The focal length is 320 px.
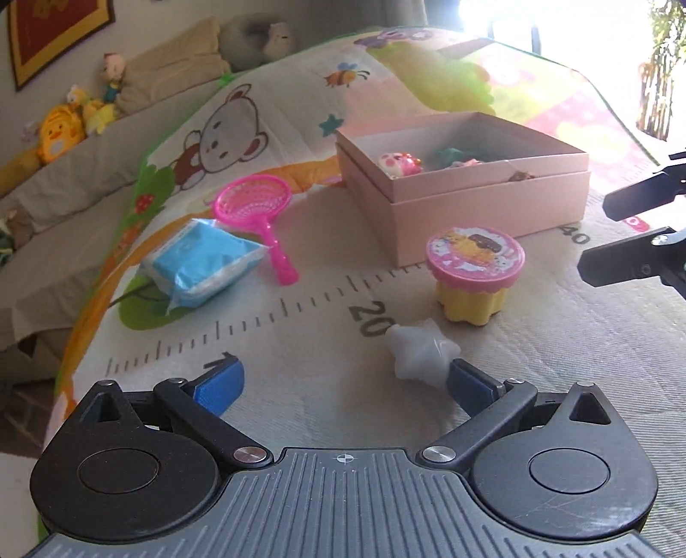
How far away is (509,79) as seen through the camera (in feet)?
1.42

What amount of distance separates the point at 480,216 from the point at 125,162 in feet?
4.21

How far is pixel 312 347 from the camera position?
7.30 inches

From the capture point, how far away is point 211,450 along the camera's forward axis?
0.06m

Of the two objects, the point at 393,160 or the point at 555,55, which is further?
the point at 555,55

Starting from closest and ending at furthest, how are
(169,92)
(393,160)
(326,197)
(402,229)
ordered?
1. (402,229)
2. (393,160)
3. (326,197)
4. (169,92)

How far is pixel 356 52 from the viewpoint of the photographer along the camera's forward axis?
0.51 metres

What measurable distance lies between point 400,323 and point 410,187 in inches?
3.33

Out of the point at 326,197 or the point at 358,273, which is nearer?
the point at 358,273

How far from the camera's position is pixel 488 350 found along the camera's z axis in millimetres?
162

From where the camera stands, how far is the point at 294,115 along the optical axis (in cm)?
54.0

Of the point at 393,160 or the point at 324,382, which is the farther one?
the point at 393,160

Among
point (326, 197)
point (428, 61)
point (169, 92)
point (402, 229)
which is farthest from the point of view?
point (169, 92)

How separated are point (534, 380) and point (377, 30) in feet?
2.51

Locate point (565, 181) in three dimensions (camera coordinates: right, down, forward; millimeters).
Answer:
(182, -83, 208)

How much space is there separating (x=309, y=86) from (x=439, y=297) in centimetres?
52.9

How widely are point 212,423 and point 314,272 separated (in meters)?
0.18

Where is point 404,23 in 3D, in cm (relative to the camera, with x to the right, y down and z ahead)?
(17.1, -72.7, 66.9)

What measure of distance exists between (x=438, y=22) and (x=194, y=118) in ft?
2.80

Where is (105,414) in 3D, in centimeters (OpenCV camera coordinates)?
(-7.1, 3.9, 7.0)

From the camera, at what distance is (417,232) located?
0.696 feet

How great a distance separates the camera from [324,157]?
0.50 m

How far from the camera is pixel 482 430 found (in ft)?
0.22
